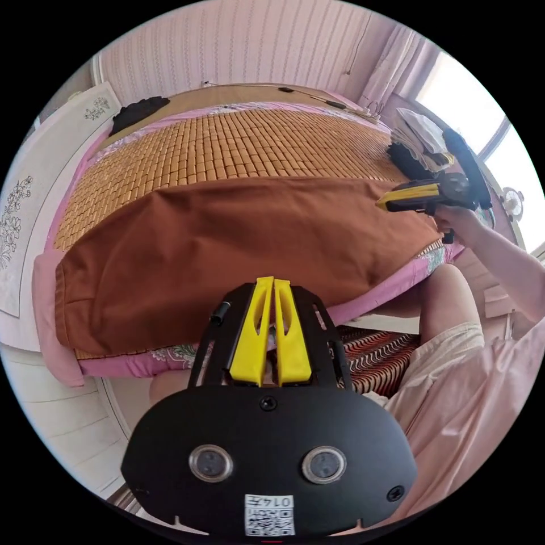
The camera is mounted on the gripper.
Q1. What distance is point x=334, y=222 from the camera at?
1: 553 mm
2: 1562 mm
3: 929 mm
4: 329 mm
A1. 4

Q2. I'm trying to figure out if point x=348, y=155 or point x=215, y=233 is closer to the camera. Which?
1: point x=215, y=233
2: point x=348, y=155
A2. 1

Q3. quick check: point x=369, y=183 or point x=193, y=278 closer to cam?
1: point x=193, y=278
2: point x=369, y=183
A3. 1

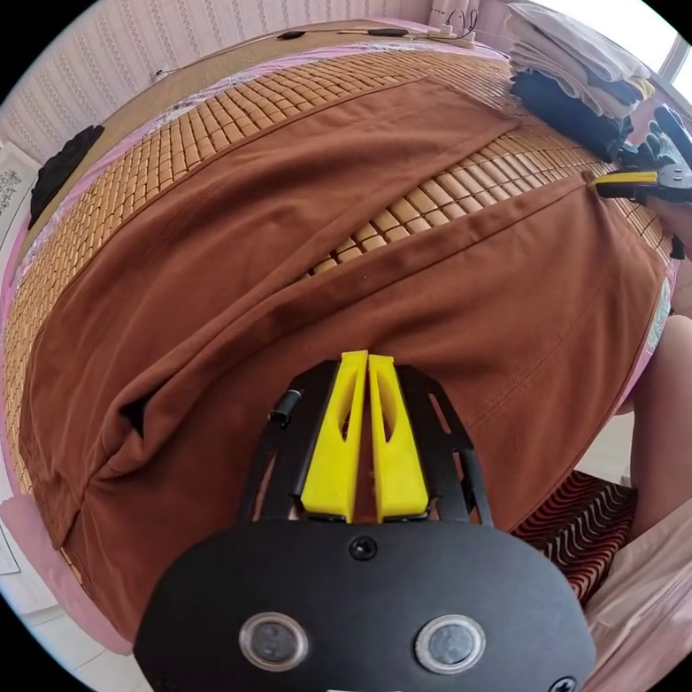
Q4. What distance is point x=430, y=327 from the camera at?
1: 251 mm
2: 151 mm
A4. 2

Q5. I'm trying to figure out if point x=595, y=344 or point x=298, y=534 is closer to the camera. Which?
1: point x=595, y=344
2: point x=298, y=534
A5. 2

Q6. quick check: point x=355, y=188 or point x=395, y=394 closer to cam?
1: point x=395, y=394
2: point x=355, y=188
A6. 1

